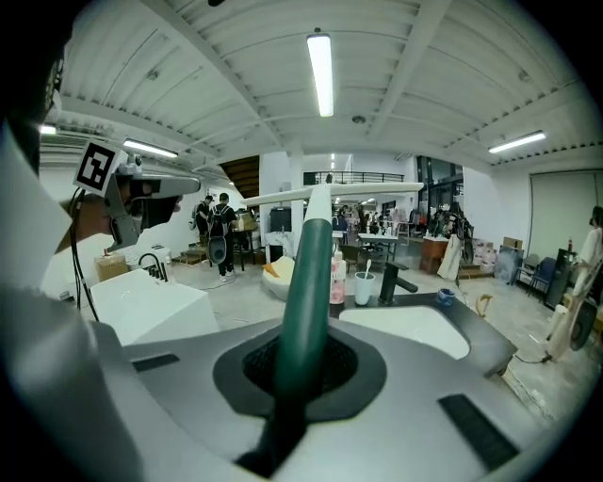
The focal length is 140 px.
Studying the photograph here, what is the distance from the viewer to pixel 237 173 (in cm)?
386.3

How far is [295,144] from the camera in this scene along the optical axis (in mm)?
2674

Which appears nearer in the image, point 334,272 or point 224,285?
point 334,272

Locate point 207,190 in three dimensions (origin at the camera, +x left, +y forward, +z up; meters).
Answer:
(3.444, 4.386, 1.933)

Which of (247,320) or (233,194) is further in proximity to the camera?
(233,194)

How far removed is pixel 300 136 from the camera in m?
2.66

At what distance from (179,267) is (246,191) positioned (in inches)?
121.58

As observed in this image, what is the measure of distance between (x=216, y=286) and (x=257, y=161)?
129.13 inches

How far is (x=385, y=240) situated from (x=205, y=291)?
10.741ft

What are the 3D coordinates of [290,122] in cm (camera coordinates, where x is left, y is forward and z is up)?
(23.8, 217.0, 226.1)

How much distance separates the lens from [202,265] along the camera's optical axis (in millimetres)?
3081

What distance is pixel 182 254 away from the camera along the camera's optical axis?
3.56m

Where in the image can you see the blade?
(329, 195)

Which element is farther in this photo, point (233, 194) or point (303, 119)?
point (233, 194)

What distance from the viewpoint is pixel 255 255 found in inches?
132.54

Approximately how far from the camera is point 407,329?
15.24 inches

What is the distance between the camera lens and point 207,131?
2.05 m

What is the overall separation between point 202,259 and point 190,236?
4.543ft

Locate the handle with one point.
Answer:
(307,273)
